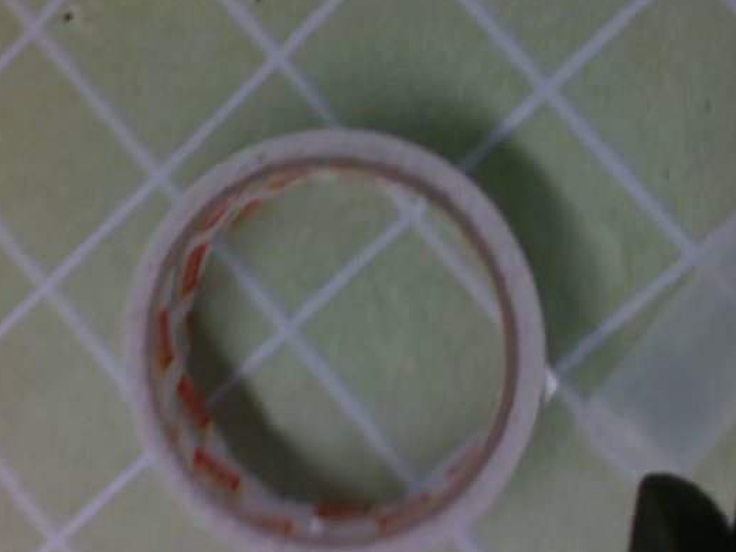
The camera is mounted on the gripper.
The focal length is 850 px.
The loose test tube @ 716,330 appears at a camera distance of 194 millimetres.
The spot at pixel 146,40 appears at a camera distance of 216 millimetres.
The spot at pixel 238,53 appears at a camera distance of 212 millimetres.
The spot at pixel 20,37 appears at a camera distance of 221 millimetres.
